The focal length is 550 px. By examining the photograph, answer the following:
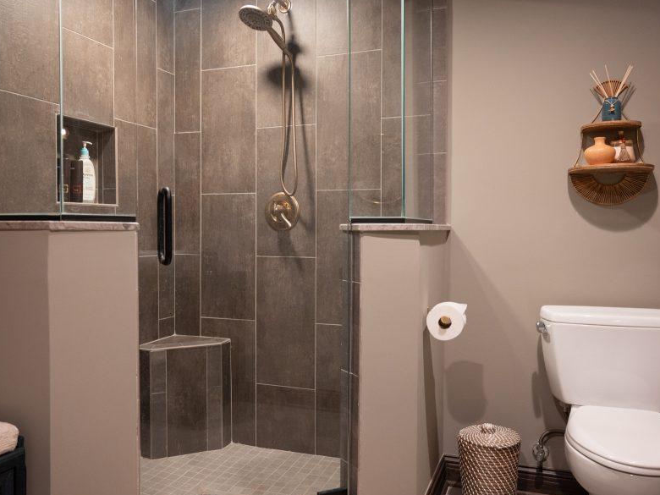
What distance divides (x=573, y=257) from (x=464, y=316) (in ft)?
2.10

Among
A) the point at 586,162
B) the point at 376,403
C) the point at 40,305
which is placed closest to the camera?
the point at 40,305

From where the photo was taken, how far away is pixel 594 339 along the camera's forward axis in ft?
7.14

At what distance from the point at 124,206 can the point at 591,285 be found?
1.88 m

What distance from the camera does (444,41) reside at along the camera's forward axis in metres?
2.48

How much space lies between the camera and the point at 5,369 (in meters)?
1.46

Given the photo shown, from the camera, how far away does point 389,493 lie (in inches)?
77.5

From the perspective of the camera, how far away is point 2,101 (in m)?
1.62

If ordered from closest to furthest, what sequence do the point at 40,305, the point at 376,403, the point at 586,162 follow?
the point at 40,305 < the point at 376,403 < the point at 586,162

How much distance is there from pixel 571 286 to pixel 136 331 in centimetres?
177

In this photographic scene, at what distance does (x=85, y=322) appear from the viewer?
147cm

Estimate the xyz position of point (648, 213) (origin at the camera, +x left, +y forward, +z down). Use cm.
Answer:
(-129, 229, -14)

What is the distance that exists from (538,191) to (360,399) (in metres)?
1.21

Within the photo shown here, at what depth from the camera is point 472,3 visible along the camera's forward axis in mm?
2454

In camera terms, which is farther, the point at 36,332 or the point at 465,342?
the point at 465,342

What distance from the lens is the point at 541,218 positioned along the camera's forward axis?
94.8 inches

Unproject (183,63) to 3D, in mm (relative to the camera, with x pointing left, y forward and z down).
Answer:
(565, 2082, -709)

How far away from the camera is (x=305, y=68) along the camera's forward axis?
78.9 inches

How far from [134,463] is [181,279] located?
78cm

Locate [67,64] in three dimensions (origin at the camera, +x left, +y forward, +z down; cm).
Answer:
(72, 147, -50)

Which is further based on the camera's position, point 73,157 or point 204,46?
point 204,46

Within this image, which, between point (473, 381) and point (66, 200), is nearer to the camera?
point (66, 200)

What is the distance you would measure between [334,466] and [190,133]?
1.38 m
